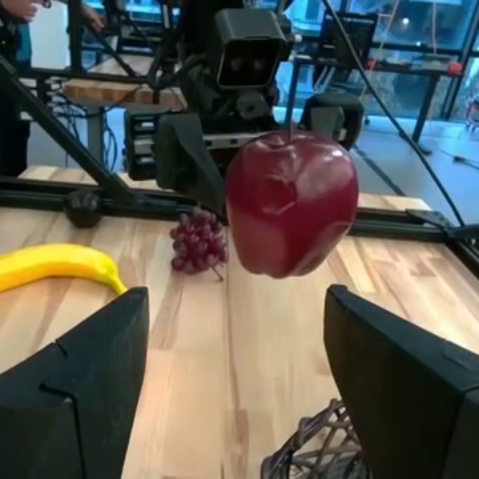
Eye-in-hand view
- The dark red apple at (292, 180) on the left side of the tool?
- Nope
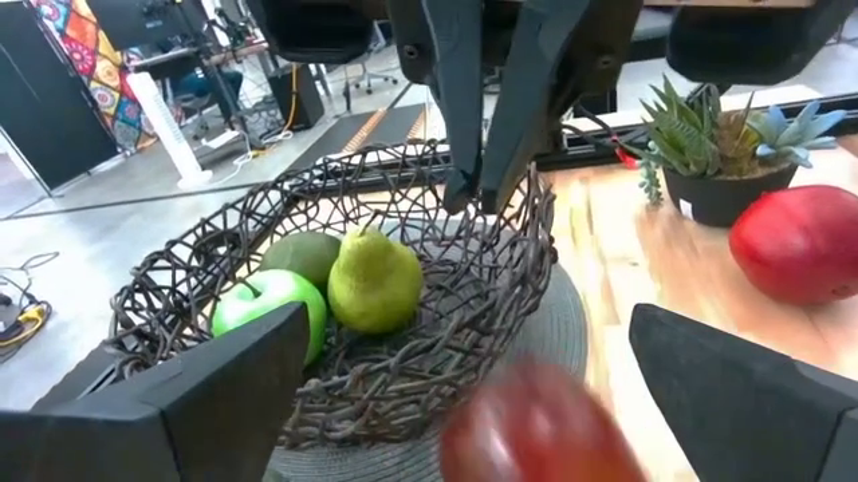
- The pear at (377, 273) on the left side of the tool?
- Yep
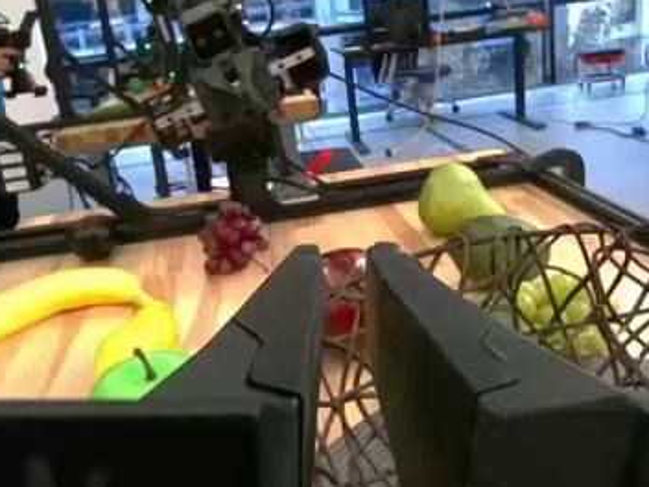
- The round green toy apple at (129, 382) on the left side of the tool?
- Yep
